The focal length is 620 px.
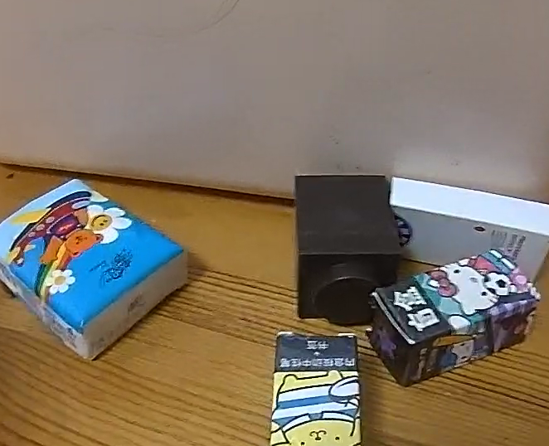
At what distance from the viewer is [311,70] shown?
7.69 inches

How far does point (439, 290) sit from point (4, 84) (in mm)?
186

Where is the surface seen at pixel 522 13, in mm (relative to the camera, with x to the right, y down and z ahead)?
(69, -64, 162)

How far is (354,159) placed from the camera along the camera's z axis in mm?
219

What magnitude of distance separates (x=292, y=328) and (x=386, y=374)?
36 mm

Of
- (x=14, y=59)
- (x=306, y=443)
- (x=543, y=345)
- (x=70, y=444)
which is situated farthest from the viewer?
(x=14, y=59)

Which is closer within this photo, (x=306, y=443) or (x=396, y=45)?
(x=306, y=443)

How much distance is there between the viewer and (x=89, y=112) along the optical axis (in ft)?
0.768

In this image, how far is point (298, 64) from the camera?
195mm

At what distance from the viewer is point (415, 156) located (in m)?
0.211

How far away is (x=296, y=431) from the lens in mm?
140

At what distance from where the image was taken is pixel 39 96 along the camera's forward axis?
235 millimetres

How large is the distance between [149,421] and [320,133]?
0.111 m

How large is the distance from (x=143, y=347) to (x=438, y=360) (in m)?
0.098

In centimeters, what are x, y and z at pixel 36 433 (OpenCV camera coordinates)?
(-7.8, 6.4, 18.1)

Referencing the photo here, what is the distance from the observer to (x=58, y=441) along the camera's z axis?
0.179 meters

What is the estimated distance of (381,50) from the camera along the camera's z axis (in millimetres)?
183

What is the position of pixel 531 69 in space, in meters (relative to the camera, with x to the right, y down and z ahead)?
(0.076, -0.050, 0.176)

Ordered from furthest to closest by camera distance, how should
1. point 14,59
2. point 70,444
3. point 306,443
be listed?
point 14,59
point 70,444
point 306,443

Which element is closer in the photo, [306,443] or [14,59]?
[306,443]

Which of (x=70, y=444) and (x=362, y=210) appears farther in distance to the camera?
(x=362, y=210)

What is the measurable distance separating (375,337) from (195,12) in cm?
12.0

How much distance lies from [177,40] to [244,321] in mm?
98
